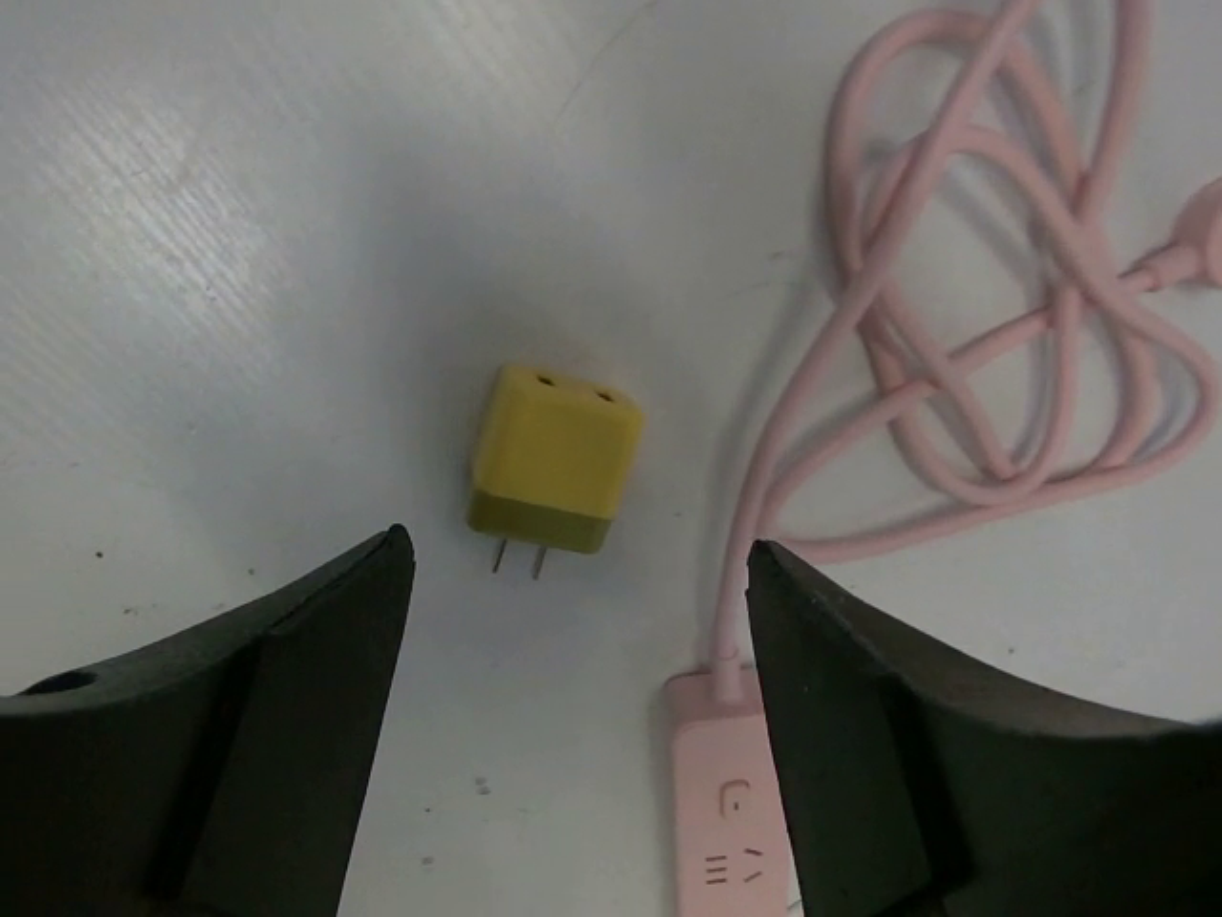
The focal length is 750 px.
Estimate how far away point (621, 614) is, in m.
0.260
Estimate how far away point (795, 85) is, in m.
0.204
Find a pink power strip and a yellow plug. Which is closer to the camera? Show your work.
Pink power strip: at (732, 841), depth ≈ 27.8 cm
Yellow plug: at (558, 434), depth ≈ 20.0 cm
Depths: 20.0 < 27.8
Closer to the camera: yellow plug
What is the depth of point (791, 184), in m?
0.214
